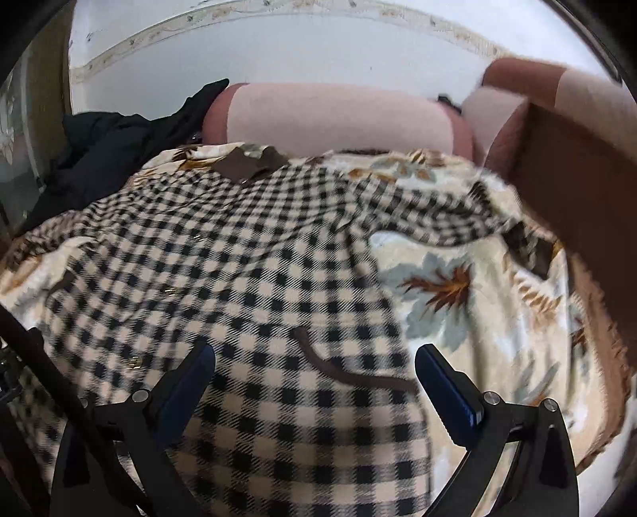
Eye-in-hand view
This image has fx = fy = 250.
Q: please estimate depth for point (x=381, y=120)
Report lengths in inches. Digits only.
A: 22.0
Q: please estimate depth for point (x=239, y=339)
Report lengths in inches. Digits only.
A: 7.8
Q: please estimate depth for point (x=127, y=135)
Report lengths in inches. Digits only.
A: 16.1
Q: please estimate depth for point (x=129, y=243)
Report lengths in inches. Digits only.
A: 9.8
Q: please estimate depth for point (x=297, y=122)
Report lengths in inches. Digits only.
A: 22.1
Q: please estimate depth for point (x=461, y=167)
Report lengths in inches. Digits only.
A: 21.2
